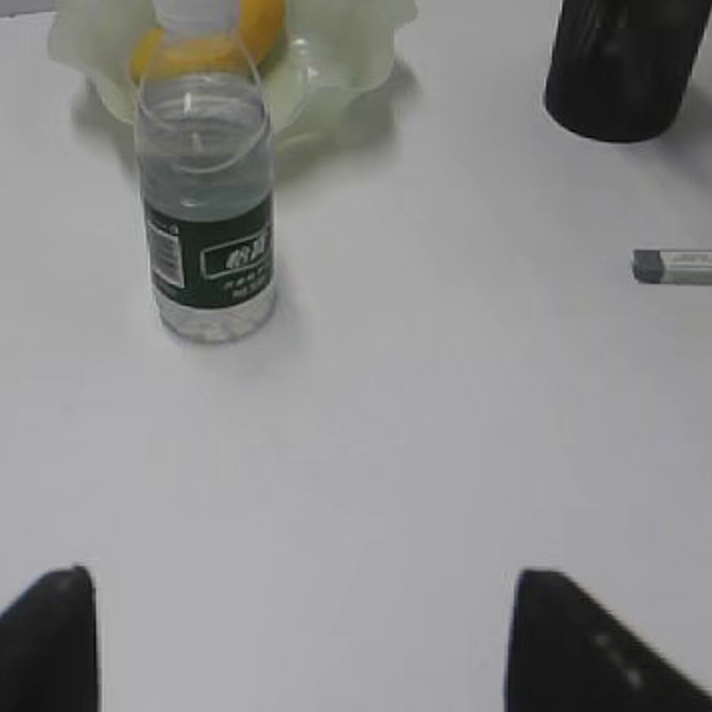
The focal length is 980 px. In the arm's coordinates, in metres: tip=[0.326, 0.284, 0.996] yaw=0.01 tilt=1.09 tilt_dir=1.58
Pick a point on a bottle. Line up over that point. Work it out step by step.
Bottle: at (207, 173)
Going straight down, the gripper lands: below the image
Offset right in the image: about -0.033 m
Offset up in the image: about 0.275 m
Image right, in the arm's axes = (cos(yaw), sin(yaw)) = (cos(0.01), sin(0.01)) = (1.000, 0.010)
Image up, in the arm's axes = (-sin(yaw), cos(yaw)) = (-0.010, 1.000)
Move = offset right * image right + offset up * image up = -0.033 * (1.000, 0.010) + 0.275 * (-0.010, 1.000) = (-0.036, 0.275) m
Goal = tip + move = (0.326, 0.284) + (-0.036, 0.275) = (0.290, 0.559) m
Distance to move = sqrt((-0.036)^2 + 0.275^2) = 0.277 m
Lined up already (within 0.02 m)? 0.277 >= 0.02, so no
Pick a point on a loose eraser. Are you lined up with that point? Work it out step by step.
Loose eraser: at (699, 267)
Going straight down, the gripper lands: below the image
Offset right in the image: about 0.204 m
Offset up in the image: about 0.314 m
Image right, in the arm's axes = (cos(yaw), sin(yaw)) = (cos(0.01), sin(0.01)) = (1.000, 0.010)
Image up, in the arm's axes = (-sin(yaw), cos(yaw)) = (-0.010, 1.000)
Move = offset right * image right + offset up * image up = 0.204 * (1.000, 0.010) + 0.314 * (-0.010, 1.000) = (0.201, 0.316) m
Goal = tip + move = (0.326, 0.284) + (0.201, 0.316) = (0.527, 0.600) m
Distance to move = sqrt(0.201^2 + 0.316^2) = 0.375 m
Lined up (within 0.02 m)? 0.375 >= 0.02, so no
